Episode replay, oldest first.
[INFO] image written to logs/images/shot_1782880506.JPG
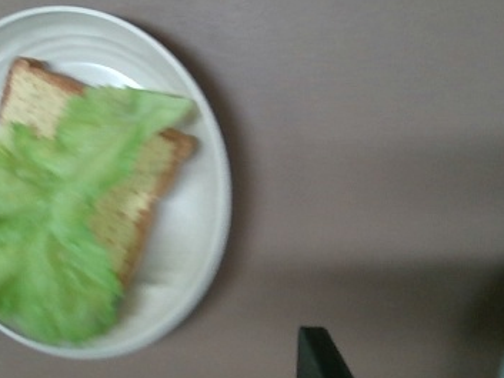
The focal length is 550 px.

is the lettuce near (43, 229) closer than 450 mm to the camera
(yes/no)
yes
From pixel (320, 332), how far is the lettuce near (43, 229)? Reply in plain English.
Pixel (320, 332) and the lettuce near (43, 229) sit about 201 mm from each other.
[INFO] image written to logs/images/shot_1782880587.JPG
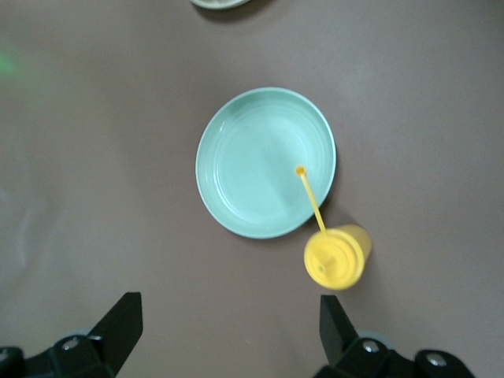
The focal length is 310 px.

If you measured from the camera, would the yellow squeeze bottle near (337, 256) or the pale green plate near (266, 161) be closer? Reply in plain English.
Between the yellow squeeze bottle near (337, 256) and the pale green plate near (266, 161), the one more in the foreground is the yellow squeeze bottle.
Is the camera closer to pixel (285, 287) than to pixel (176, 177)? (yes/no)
yes
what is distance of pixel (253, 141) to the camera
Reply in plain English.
The estimated depth of pixel (253, 141) from the camera is 428 mm.
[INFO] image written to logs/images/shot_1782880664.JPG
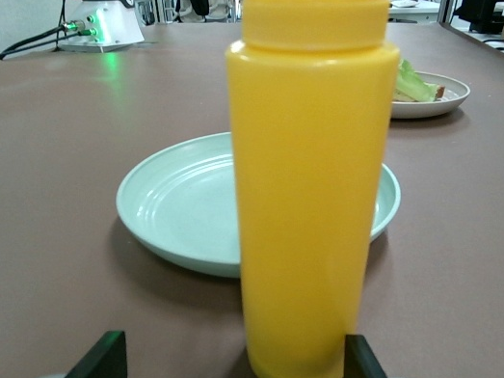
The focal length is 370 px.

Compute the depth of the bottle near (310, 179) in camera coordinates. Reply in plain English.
The range from the camera to the bottle near (310, 179) is 104 mm.
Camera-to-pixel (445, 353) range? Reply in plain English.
The distance between the camera and pixel (445, 353) comes out to 166 mm.
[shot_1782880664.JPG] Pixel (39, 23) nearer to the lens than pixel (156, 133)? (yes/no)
no
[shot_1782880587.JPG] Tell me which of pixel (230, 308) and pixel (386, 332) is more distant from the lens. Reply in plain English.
Between pixel (230, 308) and pixel (386, 332), the greater distance from the camera belongs to pixel (230, 308).
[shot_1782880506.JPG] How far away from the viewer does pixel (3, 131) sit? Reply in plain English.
Measured from the camera, pixel (3, 131) is 302 mm away.
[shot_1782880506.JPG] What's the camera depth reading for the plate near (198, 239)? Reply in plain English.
Measured from the camera, the plate near (198, 239) is 310 mm away.
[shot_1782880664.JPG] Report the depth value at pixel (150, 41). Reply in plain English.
Seen from the camera, pixel (150, 41) lies at a depth of 1112 mm.
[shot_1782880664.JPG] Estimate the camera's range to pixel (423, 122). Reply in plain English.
Pixel (423, 122) has a depth from the camera of 449 mm.
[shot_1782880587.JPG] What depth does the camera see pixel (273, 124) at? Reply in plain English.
The camera sees pixel (273, 124) at a depth of 417 mm.
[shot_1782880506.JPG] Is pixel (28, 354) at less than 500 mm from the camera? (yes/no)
yes
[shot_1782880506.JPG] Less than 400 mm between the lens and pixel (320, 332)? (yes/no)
yes
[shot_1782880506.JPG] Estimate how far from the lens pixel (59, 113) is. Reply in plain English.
Relative to the camera, pixel (59, 113) sits at a depth of 299 mm.
